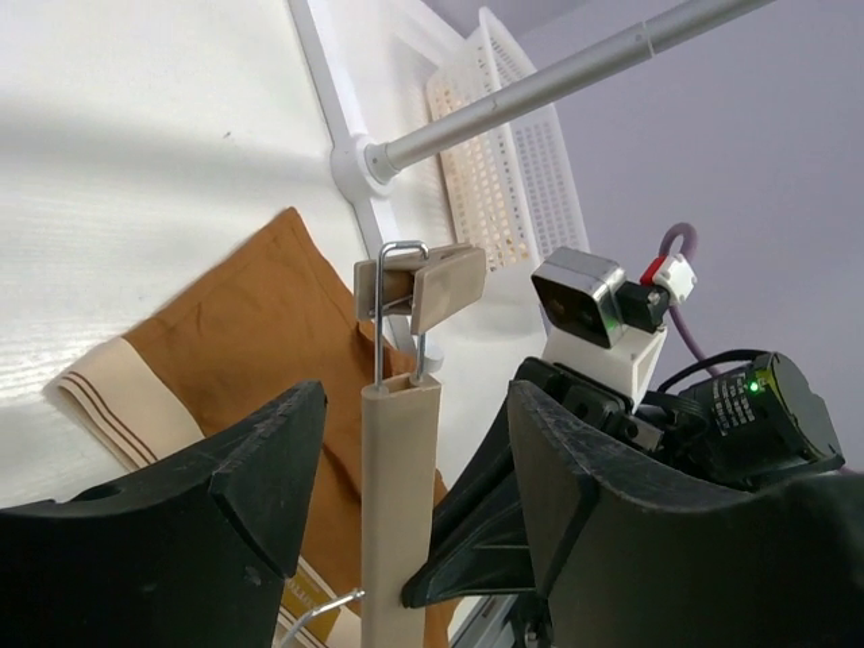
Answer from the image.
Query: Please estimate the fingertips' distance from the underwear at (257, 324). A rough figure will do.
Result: 8 in
